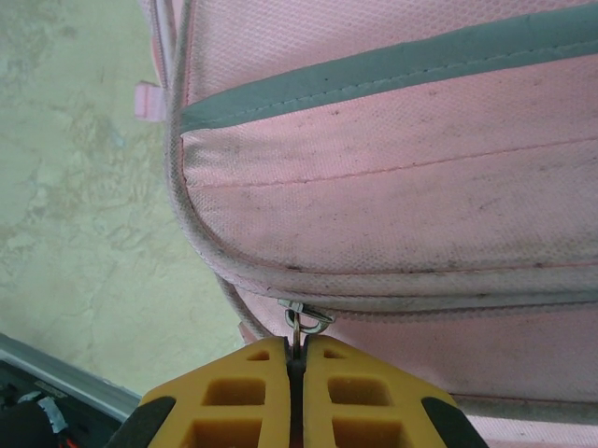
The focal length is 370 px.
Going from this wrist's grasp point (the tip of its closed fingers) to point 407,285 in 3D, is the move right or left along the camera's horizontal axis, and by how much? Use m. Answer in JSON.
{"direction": "right", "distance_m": 0.026}

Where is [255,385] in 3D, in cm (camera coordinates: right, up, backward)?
(-0.9, -3.2, -7.2)

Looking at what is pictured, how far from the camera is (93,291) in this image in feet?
1.059

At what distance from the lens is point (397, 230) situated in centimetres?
10.1

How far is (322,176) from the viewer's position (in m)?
0.112

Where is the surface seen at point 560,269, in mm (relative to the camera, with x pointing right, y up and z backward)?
(62, -11, -86)

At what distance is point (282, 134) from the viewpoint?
11.3 centimetres

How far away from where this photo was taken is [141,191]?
0.934 ft

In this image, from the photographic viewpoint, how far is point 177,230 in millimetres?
273

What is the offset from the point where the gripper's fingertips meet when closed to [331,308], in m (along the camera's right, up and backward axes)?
(0.008, 0.011, -0.010)

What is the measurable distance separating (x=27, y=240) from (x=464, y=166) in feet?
1.347

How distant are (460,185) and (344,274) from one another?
0.040 meters

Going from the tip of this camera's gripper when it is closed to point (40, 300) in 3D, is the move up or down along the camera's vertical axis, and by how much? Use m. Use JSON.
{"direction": "down", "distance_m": 0.041}

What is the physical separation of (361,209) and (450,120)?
0.035m

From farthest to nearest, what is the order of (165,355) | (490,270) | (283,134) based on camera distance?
(165,355)
(283,134)
(490,270)

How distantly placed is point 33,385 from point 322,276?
415 mm

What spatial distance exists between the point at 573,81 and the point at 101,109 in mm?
315

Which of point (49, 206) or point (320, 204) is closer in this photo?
point (320, 204)

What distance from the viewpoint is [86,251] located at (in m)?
0.321

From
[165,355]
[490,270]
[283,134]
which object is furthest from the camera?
[165,355]

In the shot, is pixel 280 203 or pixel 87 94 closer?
pixel 280 203

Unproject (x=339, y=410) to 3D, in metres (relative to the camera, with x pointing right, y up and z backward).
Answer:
(0.006, -0.031, -0.060)

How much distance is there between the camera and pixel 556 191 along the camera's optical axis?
0.091 m

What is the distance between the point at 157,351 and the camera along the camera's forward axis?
296 millimetres

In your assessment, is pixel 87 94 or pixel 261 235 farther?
pixel 87 94

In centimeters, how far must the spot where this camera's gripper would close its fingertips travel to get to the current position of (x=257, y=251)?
3.4

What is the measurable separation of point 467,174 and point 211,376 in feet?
0.268
